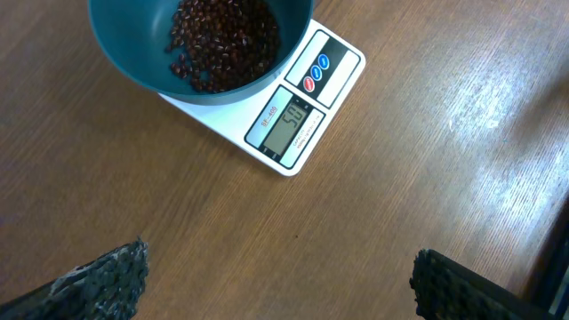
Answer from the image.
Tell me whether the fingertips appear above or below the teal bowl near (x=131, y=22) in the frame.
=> below
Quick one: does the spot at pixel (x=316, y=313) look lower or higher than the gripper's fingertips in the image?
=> lower
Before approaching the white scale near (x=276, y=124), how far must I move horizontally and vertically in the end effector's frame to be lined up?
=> 0.3 in left, 0.8 in down
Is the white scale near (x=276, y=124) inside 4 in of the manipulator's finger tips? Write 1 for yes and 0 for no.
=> 0
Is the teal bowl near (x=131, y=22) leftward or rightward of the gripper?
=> left
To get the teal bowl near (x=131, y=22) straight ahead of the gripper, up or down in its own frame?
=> up
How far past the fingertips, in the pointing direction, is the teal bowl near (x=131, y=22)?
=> 8.2 in
